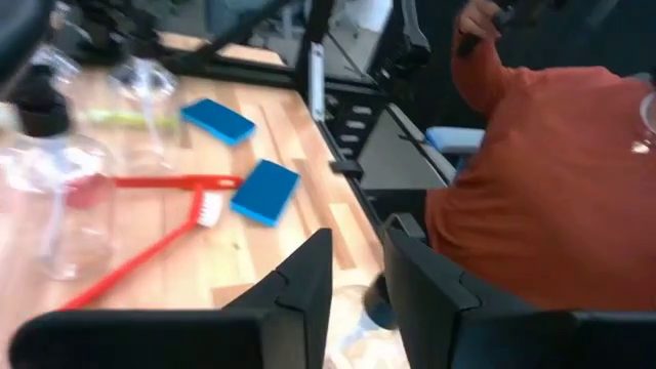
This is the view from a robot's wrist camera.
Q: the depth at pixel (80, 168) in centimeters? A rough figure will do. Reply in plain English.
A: The depth is 26 cm.
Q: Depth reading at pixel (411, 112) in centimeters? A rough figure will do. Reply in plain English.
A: Close to 268 cm.
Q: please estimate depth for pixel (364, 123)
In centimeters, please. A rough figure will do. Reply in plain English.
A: It's 84 cm away.
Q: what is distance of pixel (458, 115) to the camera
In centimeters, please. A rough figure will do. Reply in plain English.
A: Looks like 229 cm.
